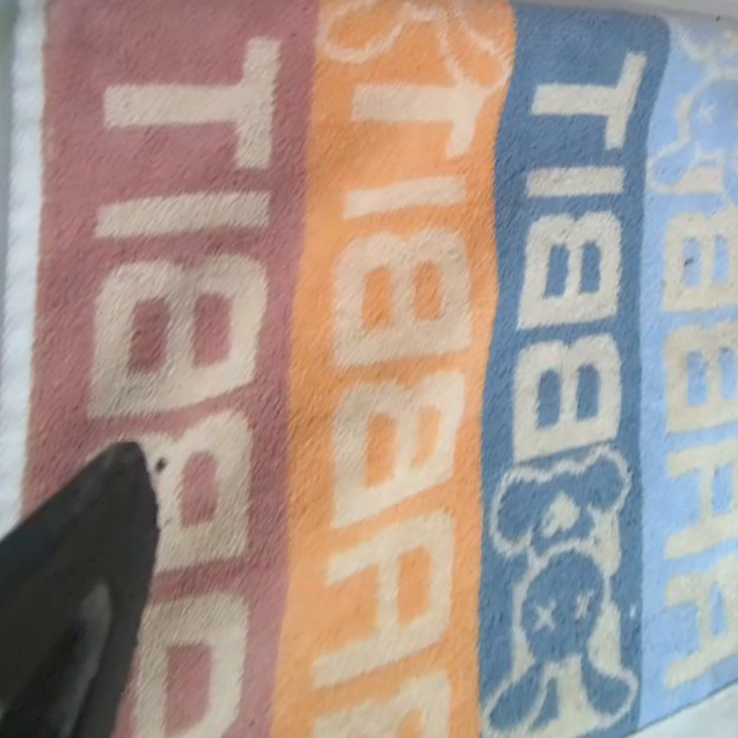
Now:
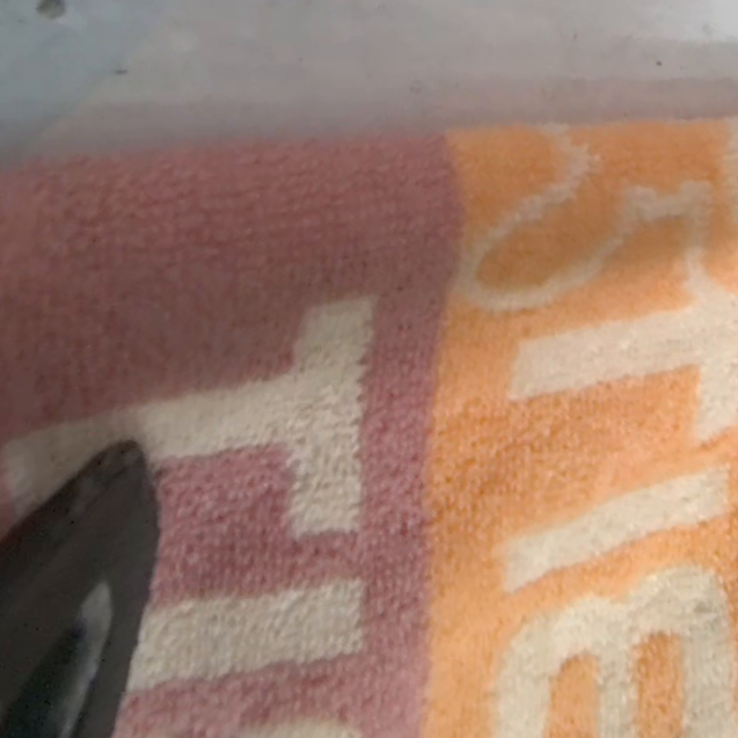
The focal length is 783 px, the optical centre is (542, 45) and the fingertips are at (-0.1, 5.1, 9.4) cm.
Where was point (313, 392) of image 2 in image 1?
[250, 96]
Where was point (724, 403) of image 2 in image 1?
[463, 141]
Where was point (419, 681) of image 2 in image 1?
[297, 255]
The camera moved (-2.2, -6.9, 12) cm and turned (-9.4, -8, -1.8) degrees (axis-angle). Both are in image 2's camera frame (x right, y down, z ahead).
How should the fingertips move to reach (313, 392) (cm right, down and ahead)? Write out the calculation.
Same point in image 1: (250, 96)
Lens distortion: small
Corrected for the turn = (250, 96) rotated by (9.4, 8, 1.8) degrees = (369, -40)
Parallax in y = -40 - 392 = -432 px
Pixels from centre = -40 - 45 = -85 px
Depth = (focal length × move down - pixels from centre × move ahead) / parallax = (783 × (-6.9) - (-85) × 12) / (-432) = (-5402.7 - (-1020)) / (-432) = -4382.7 / (-432) = 10.1 cm
Right of the camera ≈ -3.0 cm
Down from the camera ≈ 4.2 cm
From the fingertips = (right, down, depth) - fingertips = (-3.0, 4.2, 10.1) - (-0.1, 5.1, 9.4) = (-2.9, -0.9, 0.7) cm
Between the fingers? maybe
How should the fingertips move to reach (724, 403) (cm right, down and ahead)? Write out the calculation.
Same point in image 1: (463, 141)
Lens distortion: small
Corrected for the turn = (463, 141) rotated by (9.4, 8, 1.8) degrees = (572, 11)
Parallax in y = 11 - 403 = -392 px
Pixels from centre = 11 - 45 = -34 px
Depth = (focal length × move down - pixels from centre × move ahead) / parallax = (783 × (-6.9) - (-34) × 12) / (-392) = (-5402.7 - (-408)) / (-392) = -4994.7 / (-392) = 12.7 cm
Right of the camera ≈ 3.0 cm
Down from the camera ≈ 5.5 cm
From the fingertips = (right, down, depth) - fingertips = (3.0, 5.5, 12.7) - (-0.1, 5.1, 9.4) = (3.1, 0.4, 3.3) cm
Between the fingers? no
